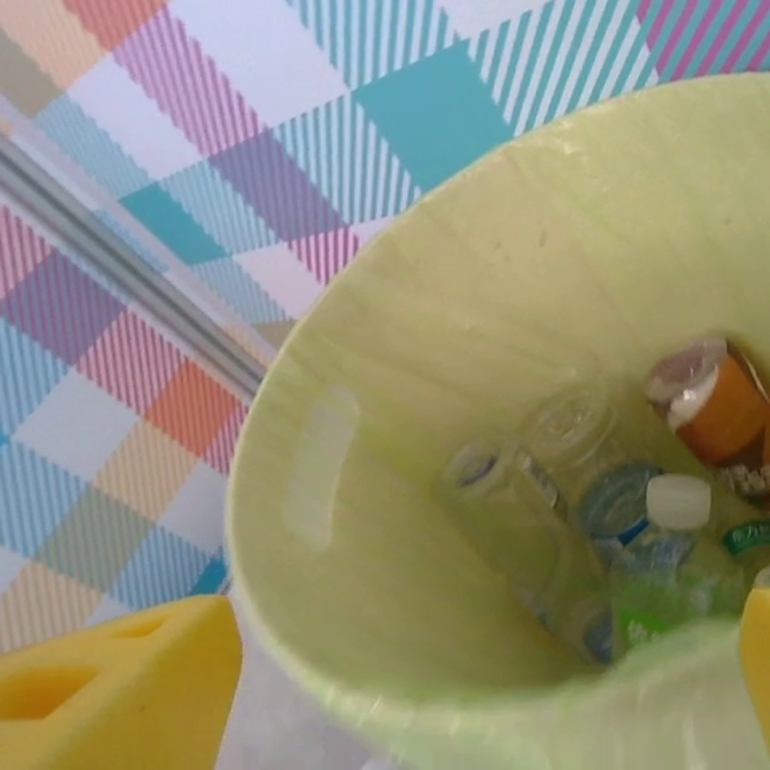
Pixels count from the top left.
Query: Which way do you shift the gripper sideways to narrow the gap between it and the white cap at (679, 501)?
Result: right
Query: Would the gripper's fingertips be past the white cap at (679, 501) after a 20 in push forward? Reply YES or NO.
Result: YES
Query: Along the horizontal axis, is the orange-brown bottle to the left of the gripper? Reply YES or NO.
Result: NO
